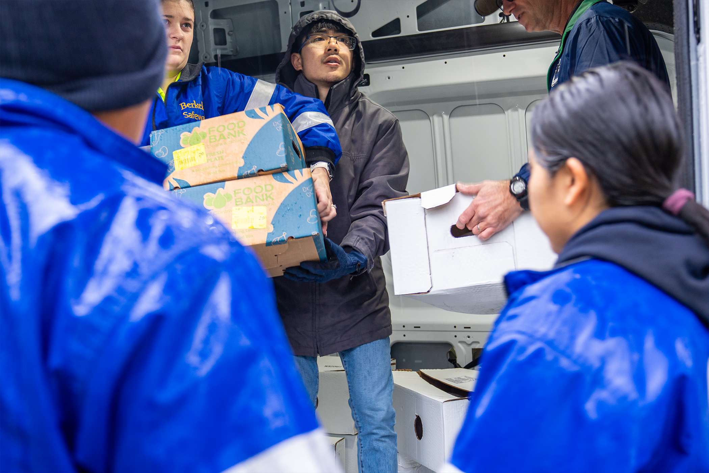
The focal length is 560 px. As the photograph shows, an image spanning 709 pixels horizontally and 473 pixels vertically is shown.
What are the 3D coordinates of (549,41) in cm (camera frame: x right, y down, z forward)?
(110, -110, 317)

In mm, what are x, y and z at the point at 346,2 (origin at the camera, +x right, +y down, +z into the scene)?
(-47, -1392, 3338)

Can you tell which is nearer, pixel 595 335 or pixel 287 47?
pixel 595 335

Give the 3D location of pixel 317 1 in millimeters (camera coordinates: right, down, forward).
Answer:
(-217, -1383, 3303)

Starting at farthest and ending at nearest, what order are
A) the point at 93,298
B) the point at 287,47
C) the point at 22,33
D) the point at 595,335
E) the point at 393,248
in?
the point at 287,47 → the point at 393,248 → the point at 595,335 → the point at 22,33 → the point at 93,298

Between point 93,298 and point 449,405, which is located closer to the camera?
point 93,298

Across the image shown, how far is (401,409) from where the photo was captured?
2695 millimetres

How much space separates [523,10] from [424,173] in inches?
59.4

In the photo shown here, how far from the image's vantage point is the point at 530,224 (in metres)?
1.77

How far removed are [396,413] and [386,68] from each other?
200 cm

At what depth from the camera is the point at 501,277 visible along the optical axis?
1.79 m

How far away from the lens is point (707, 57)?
117cm

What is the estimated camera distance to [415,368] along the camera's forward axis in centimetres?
356

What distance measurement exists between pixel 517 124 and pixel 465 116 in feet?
1.05

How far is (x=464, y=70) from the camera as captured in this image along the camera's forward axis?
332 centimetres

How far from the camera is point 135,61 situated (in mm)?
615

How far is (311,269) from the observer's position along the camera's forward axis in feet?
6.73

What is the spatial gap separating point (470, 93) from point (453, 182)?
55 cm

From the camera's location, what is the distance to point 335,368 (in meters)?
2.88

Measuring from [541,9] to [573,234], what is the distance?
1538mm

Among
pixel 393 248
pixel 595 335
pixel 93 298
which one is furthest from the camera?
pixel 393 248

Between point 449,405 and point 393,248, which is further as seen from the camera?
point 449,405

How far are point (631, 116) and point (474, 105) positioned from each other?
2771 millimetres
